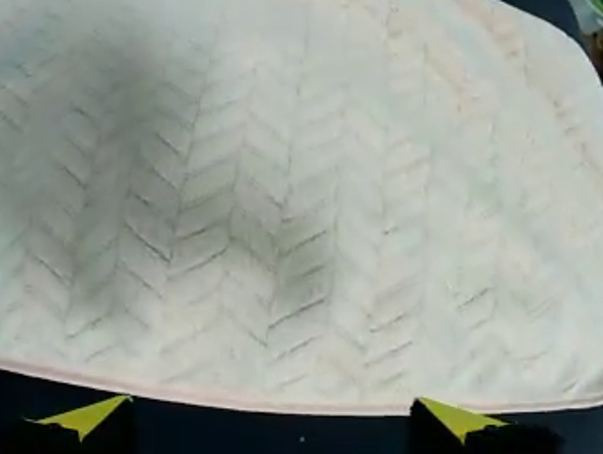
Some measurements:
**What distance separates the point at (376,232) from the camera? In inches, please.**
7.8

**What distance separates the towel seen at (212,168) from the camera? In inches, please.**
7.6

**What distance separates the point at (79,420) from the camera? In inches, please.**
2.8

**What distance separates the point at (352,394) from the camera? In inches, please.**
7.1

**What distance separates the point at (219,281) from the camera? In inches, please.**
7.1

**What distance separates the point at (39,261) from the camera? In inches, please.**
6.6

